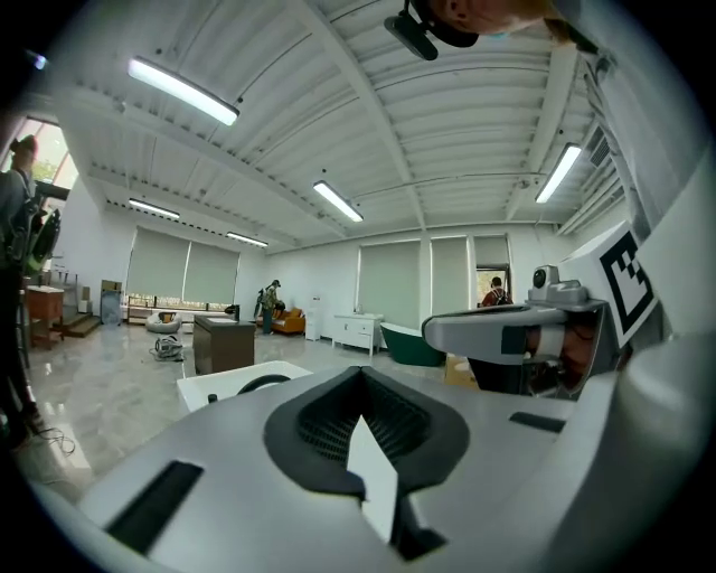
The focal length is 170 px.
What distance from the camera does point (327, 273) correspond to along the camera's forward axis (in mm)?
4491

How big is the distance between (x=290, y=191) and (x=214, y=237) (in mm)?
3262

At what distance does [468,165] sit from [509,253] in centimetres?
201.7

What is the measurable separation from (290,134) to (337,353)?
362.0 cm

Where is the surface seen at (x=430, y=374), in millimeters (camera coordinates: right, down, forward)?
(1126, 1345, 2305)

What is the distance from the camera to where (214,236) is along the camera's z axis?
12.770 ft

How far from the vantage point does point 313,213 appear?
3.081 m

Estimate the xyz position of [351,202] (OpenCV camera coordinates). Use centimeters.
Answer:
(-9.0, -156.2, 291.0)

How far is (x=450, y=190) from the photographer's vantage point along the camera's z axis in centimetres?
230.3

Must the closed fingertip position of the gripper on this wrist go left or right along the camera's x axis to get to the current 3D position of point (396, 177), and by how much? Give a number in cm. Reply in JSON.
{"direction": "right", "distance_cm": 57.9}

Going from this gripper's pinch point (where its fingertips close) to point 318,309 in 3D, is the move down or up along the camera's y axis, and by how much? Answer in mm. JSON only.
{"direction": "down", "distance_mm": 534}

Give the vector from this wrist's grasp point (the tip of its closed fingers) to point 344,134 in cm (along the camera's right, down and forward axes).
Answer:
(-15.1, -177.1, 141.2)

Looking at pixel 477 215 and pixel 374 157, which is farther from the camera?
pixel 477 215

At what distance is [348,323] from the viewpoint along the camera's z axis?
11.465 ft

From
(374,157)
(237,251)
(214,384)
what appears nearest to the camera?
(214,384)

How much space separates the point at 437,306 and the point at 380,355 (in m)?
1.565

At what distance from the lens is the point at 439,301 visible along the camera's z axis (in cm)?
332.3

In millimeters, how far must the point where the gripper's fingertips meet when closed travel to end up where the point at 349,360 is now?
3084

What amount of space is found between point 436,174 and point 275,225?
12.255 feet

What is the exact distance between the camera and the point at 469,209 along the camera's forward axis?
8.936 ft

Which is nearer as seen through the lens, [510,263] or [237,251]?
[510,263]

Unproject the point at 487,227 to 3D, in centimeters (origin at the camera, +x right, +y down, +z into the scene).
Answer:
(266.2, -121.0, 284.6)

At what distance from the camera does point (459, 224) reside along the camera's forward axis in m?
2.949

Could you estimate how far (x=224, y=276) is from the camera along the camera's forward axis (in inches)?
164.06

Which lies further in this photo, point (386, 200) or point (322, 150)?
point (386, 200)

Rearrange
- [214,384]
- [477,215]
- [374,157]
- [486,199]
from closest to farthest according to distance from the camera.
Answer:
[214,384], [374,157], [486,199], [477,215]

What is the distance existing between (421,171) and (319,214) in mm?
1849
